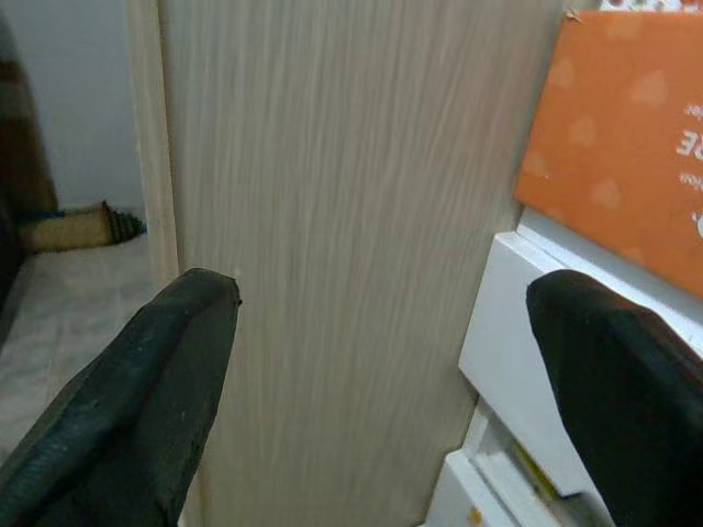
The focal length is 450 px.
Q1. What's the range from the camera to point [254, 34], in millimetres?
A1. 242 mm

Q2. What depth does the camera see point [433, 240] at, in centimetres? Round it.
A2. 36 cm

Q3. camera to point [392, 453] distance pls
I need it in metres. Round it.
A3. 0.48 m

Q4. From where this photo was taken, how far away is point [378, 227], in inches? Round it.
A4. 13 in

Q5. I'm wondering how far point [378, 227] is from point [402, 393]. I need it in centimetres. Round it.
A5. 19 cm

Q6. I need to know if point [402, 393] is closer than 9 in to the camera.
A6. nope

